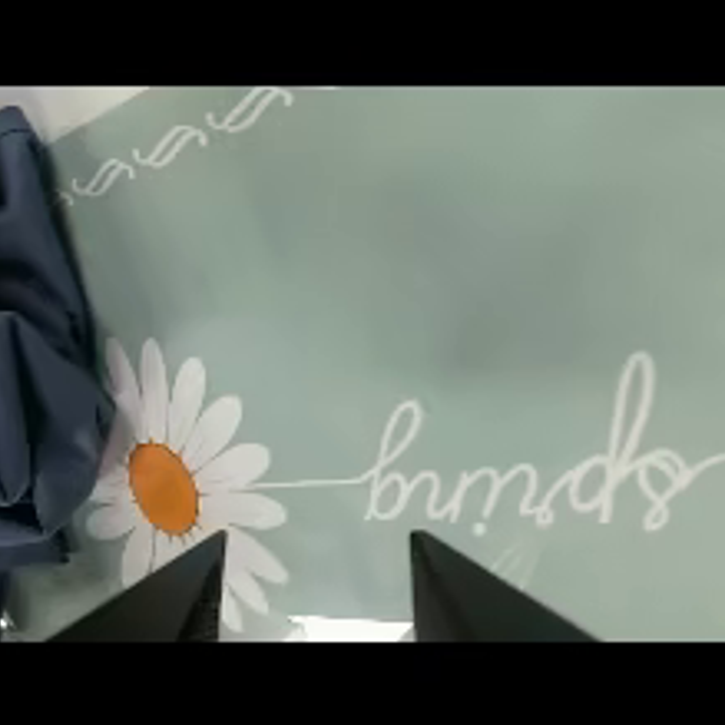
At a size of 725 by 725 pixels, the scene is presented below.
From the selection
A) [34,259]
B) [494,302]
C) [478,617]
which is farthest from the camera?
[34,259]

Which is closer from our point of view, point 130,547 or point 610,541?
point 610,541

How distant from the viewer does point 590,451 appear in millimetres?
202

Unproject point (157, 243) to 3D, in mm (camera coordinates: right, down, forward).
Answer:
(-72, -42, 265)

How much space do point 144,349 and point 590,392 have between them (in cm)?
16.5

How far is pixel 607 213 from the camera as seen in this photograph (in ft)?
0.608

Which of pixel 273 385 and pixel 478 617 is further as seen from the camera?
pixel 273 385

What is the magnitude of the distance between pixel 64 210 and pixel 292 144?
0.111m

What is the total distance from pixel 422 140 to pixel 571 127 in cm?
3.9

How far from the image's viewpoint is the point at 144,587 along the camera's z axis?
0.149 m

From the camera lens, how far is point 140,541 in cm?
32.0

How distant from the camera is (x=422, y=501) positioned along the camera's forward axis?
0.234 metres

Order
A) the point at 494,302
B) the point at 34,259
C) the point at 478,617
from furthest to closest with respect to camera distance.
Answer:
1. the point at 34,259
2. the point at 494,302
3. the point at 478,617

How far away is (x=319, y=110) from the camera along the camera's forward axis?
21.8 centimetres

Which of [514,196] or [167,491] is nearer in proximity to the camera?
[514,196]

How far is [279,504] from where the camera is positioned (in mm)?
268

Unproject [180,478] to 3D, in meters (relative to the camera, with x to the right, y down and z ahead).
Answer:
(-0.072, 0.046, 0.293)

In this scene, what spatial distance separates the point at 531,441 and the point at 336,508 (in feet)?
0.247

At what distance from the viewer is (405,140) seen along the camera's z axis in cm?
20.7

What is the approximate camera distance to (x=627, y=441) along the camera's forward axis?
196mm

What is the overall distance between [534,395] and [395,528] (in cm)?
6.7

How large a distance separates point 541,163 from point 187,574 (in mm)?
127

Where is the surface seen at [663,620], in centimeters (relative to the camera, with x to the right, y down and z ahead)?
(8.0, 6.9, 20.4)
